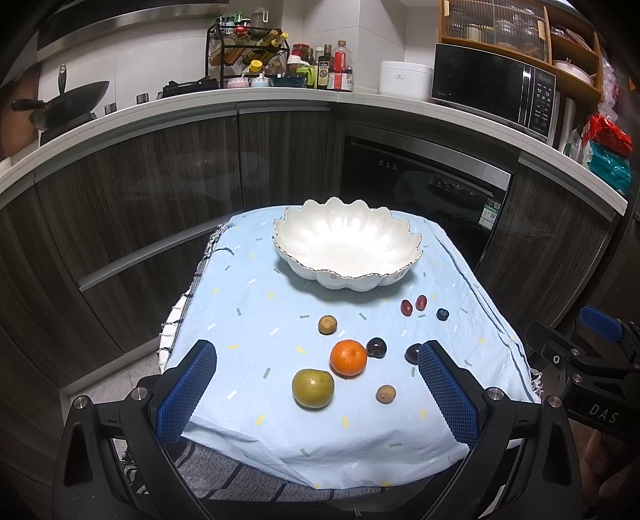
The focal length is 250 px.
(1) Can you tell how far the built-in dishwasher located at [420, 192] is from the camera? Report lengths in cm.
Solution: 68.0 centimetres
(2) How far away from the viewer does the white scalloped bowl located at [348, 282] sit? Report lengths in cm.
Solution: 36.9 centimetres
(3) Of the light blue cloth located at [248, 288] and the green citrus located at [312, 388], which is a longer way from the camera?
Solution: the light blue cloth
